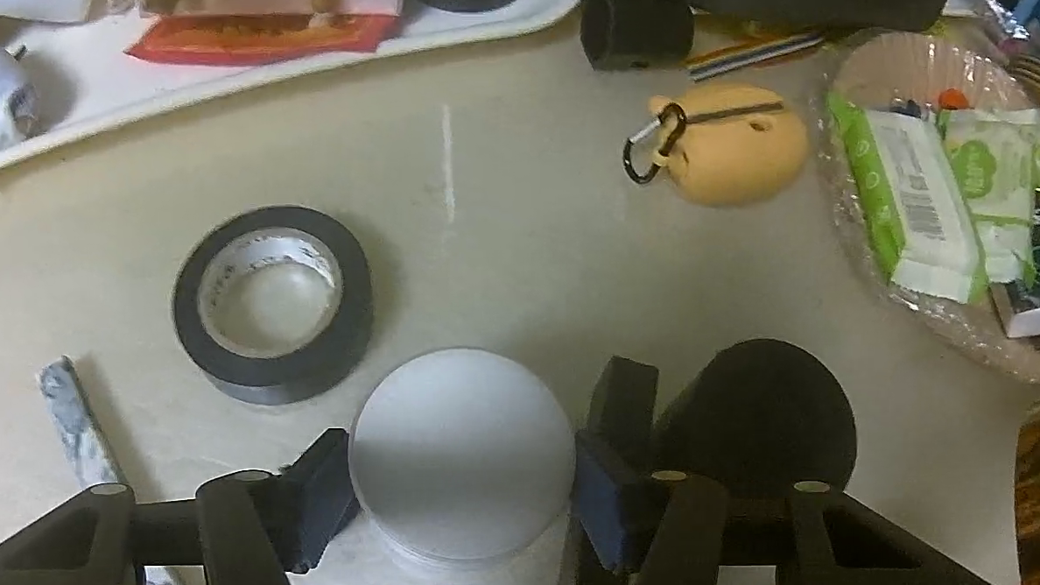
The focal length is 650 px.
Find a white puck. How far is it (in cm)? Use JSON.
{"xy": [464, 458], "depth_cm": 13.9}
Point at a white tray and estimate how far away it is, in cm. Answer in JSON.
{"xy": [158, 98], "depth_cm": 26.5}
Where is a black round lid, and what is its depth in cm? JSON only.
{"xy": [766, 414], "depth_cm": 16.7}
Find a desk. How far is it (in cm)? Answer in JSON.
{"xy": [512, 204], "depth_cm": 26.1}
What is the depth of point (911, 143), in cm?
24.1
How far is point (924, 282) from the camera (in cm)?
22.0
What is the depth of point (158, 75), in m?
0.29
